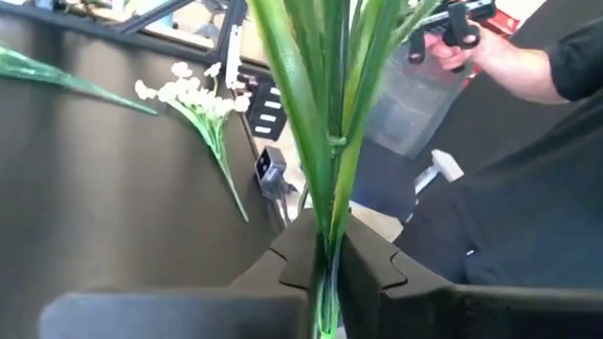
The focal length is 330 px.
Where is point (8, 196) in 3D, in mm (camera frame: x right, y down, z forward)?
(-303, 28, 329)

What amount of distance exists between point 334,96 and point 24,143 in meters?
0.461

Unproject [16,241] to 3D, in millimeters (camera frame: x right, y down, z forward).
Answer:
(-268, 68, 300)

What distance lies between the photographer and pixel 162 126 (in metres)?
0.531

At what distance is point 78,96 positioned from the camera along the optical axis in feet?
1.634

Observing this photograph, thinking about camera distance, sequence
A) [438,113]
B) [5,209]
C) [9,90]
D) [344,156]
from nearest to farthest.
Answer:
[344,156]
[5,209]
[9,90]
[438,113]

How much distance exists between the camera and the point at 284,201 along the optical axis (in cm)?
49.8

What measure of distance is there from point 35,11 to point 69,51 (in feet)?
0.473

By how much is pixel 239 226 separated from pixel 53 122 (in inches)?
11.42

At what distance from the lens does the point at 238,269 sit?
1.267 ft

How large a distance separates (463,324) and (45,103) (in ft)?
1.897

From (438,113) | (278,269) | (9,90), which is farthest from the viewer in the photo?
(438,113)

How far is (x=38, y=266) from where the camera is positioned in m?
0.292

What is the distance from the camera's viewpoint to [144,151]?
1.533 feet

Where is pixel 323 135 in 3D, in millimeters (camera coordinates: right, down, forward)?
(5, -8, 82)

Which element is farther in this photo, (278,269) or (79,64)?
(79,64)

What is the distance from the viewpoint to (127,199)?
392 millimetres

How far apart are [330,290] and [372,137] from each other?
1.554m

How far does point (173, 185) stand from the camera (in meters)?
0.443

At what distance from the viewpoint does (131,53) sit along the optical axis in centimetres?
67.5

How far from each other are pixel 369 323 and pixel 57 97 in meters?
0.574

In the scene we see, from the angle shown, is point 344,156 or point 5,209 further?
point 5,209

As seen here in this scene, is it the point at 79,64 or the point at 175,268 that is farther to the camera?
the point at 79,64
